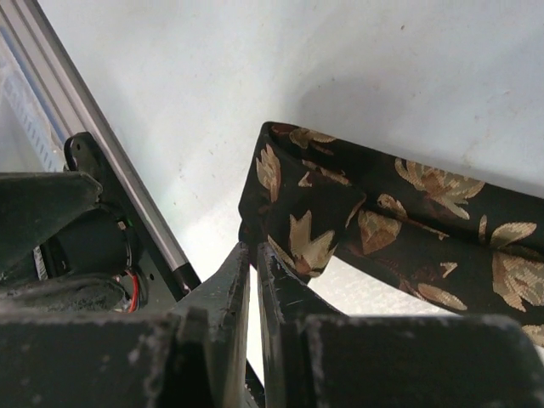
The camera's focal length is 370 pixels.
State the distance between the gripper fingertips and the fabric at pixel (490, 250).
0.09 m

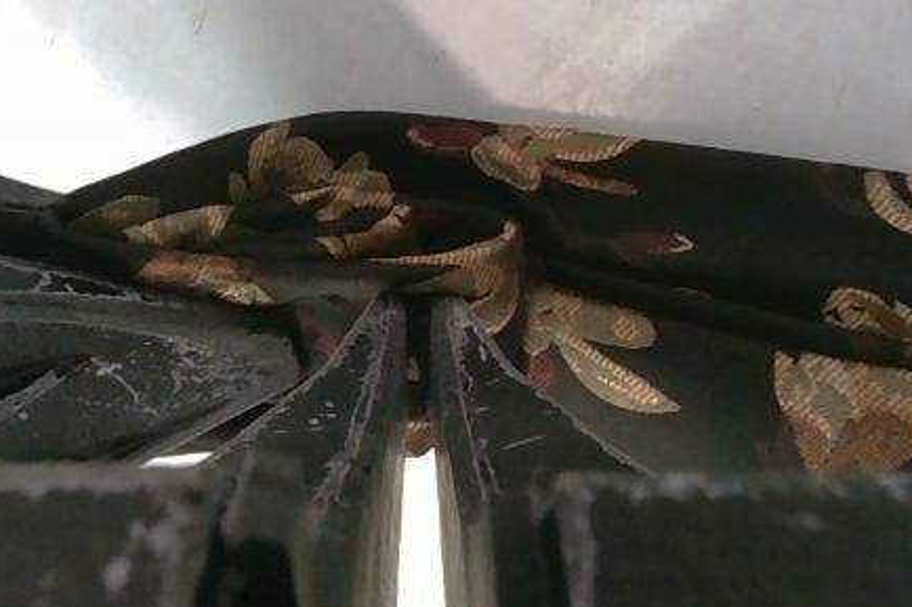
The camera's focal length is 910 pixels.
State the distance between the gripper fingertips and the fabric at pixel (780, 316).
0.06 m

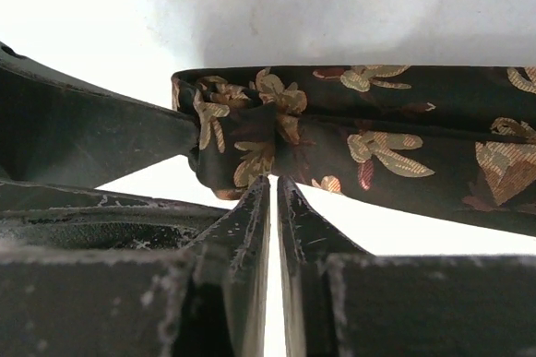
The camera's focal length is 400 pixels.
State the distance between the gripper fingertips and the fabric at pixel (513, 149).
0.08 m

